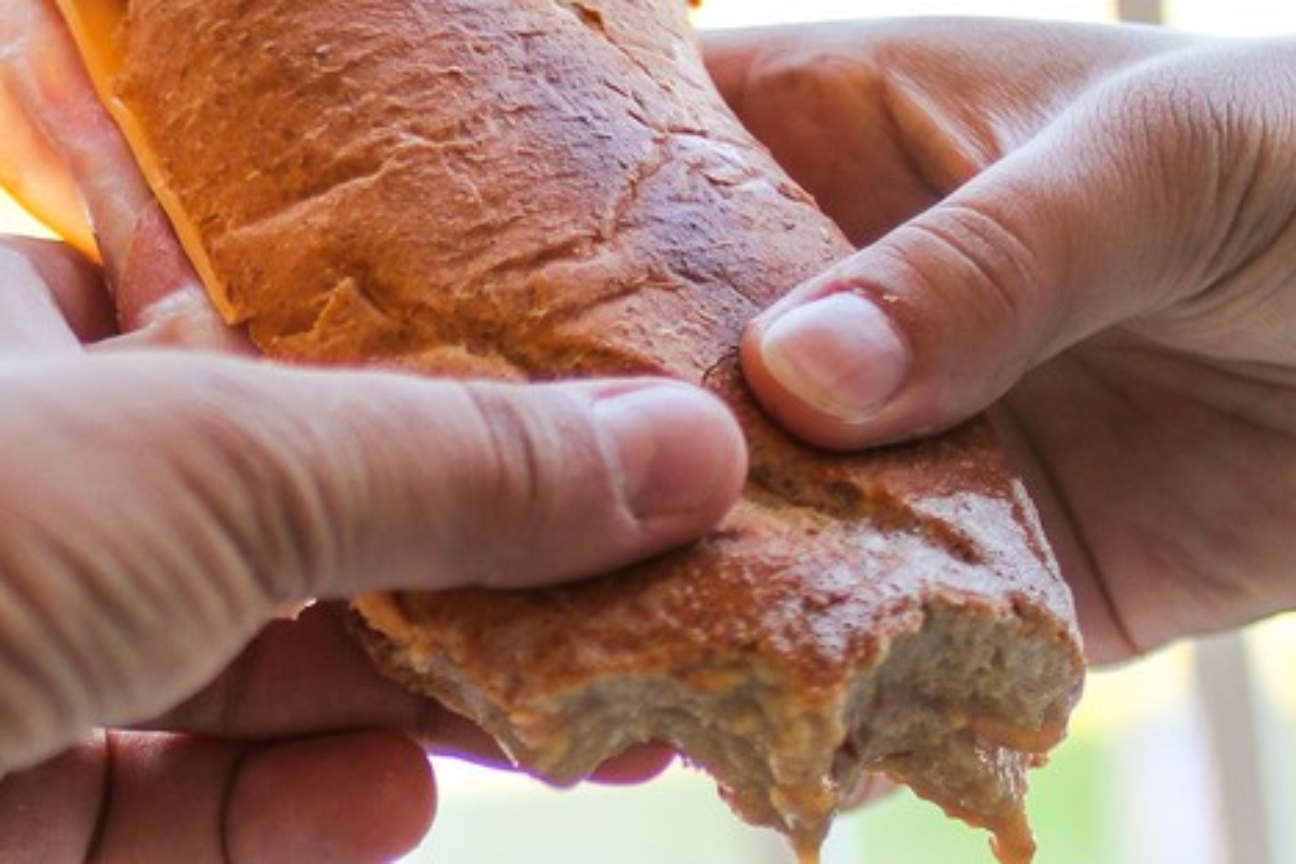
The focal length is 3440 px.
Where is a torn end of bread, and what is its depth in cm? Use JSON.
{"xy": [776, 660], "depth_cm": 37.6}
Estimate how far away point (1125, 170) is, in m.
0.47
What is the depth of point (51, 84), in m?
0.50
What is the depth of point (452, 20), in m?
0.44
